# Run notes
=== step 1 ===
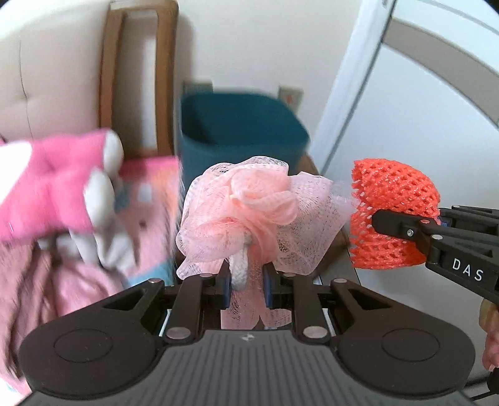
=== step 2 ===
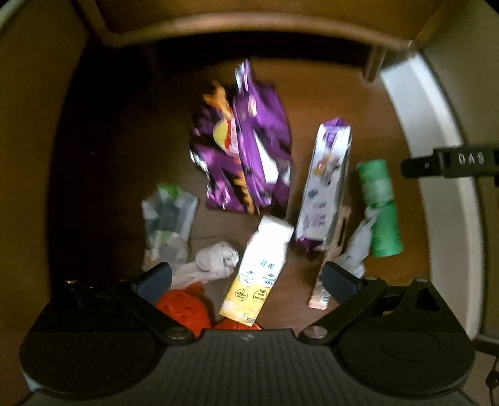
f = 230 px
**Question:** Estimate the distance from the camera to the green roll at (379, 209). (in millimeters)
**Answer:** Around 272 millimetres.

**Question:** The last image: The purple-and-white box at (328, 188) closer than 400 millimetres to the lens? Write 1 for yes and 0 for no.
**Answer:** 1

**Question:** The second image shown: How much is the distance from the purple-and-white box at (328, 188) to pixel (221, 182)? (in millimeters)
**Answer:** Around 140 millimetres.

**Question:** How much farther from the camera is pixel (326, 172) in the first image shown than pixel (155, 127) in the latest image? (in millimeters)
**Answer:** 515 millimetres.

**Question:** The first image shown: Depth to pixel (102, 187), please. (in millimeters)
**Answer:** Around 349 millimetres.

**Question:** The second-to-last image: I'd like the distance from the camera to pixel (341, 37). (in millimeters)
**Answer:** Around 509 millimetres.

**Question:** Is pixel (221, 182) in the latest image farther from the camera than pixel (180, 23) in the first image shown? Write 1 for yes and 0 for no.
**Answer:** 0

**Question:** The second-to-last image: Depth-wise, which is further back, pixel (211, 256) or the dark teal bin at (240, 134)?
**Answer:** The dark teal bin at (240, 134).

